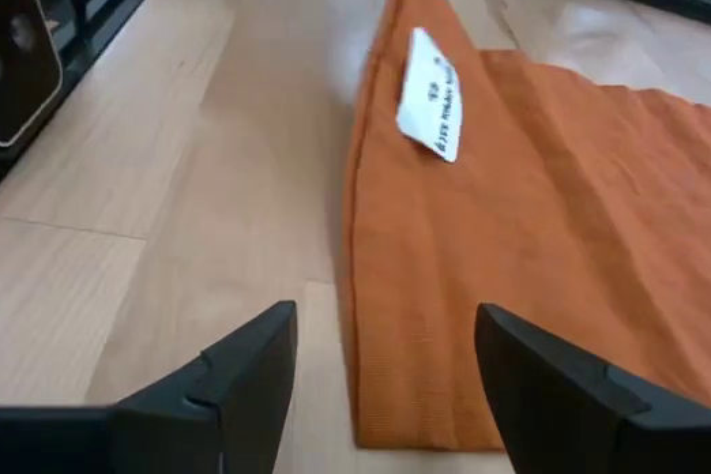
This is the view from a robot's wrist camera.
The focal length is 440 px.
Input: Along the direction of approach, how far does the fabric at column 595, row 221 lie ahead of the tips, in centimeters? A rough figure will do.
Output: approximately 8 cm
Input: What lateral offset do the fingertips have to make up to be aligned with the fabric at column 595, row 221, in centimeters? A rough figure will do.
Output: 9 cm right
